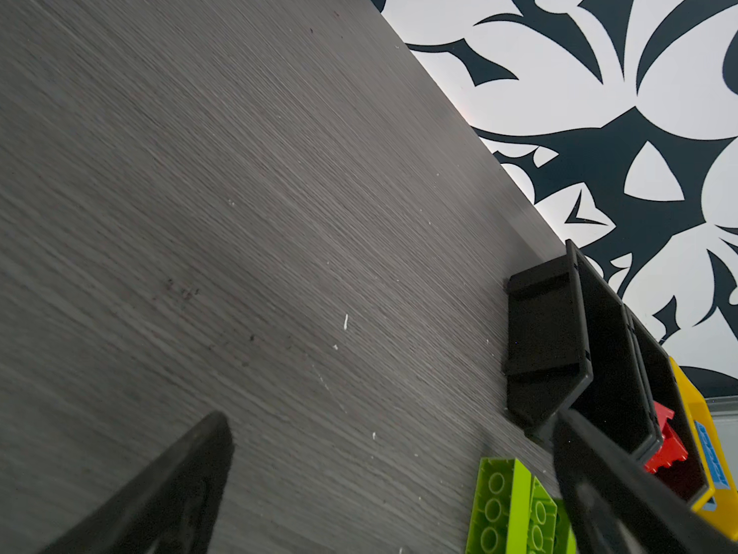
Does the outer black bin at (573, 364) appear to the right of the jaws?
yes
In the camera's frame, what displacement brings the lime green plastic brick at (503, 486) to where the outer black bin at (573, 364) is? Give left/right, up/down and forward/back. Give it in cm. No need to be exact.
right by 7 cm, up by 7 cm, forward by 4 cm
